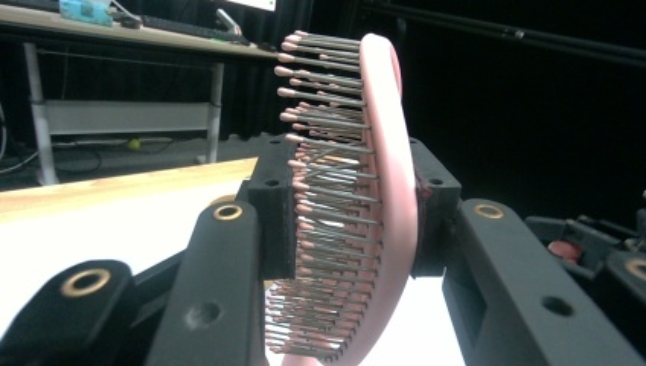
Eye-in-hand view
Who is nearer to the camera, the surface at <291, 270> or the surface at <581, 92>? The surface at <291, 270>
Am I right that the surface at <556, 166> is closer to the camera than the surface at <247, 156>, or not? Yes
Of the surface at <543, 121> and the surface at <342, 348>, which sits deeper in the scene? The surface at <543, 121>
